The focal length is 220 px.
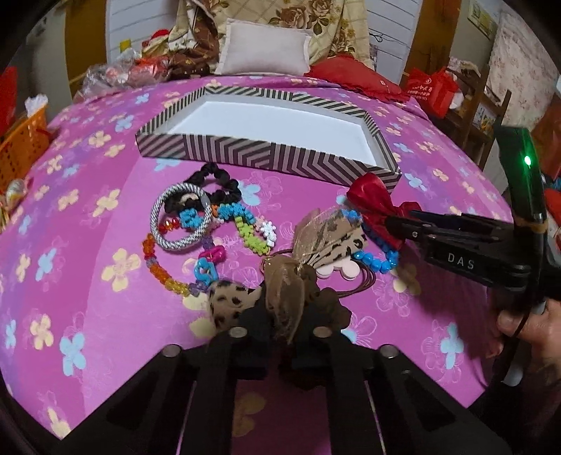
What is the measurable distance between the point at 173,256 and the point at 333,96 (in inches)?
22.78

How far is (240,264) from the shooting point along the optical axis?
0.16m

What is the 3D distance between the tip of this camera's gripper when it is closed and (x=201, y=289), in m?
0.06

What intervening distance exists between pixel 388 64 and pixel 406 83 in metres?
0.17

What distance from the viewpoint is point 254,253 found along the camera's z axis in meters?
0.17

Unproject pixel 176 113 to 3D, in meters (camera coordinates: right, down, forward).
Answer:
(-0.170, -0.198, 0.281)

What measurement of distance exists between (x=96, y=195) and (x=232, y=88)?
0.31 meters

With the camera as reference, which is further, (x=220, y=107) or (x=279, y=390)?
(x=220, y=107)

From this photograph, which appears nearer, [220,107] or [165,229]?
[165,229]

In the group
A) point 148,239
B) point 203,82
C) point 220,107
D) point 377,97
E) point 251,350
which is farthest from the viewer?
point 377,97

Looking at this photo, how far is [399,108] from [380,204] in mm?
674

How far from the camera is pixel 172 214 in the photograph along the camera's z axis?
0.590 ft

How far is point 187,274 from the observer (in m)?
0.15

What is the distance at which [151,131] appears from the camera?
234 mm

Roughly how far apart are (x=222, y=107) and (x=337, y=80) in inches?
20.78

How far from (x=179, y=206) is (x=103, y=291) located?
0.329ft

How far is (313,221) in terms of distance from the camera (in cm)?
14.7

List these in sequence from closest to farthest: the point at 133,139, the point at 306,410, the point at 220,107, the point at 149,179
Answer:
the point at 306,410 < the point at 149,179 < the point at 133,139 < the point at 220,107

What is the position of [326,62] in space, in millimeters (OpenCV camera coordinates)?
(190, -723, 675)

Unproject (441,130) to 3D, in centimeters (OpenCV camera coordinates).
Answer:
(92.1, -60.0, 86.6)

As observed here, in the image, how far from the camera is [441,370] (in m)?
0.12

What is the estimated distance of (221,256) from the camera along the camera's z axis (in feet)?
0.50

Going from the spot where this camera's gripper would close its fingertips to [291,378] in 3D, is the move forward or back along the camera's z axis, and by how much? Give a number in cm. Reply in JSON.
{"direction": "back", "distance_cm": 2.0}

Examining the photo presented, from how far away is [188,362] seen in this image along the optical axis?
0.07 m

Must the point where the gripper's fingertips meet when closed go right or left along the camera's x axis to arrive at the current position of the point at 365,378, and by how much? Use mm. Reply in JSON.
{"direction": "right", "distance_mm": 33}

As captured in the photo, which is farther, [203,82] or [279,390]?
[203,82]

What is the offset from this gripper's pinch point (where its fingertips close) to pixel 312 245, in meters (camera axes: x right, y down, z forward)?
(0.021, -0.028, 0.009)
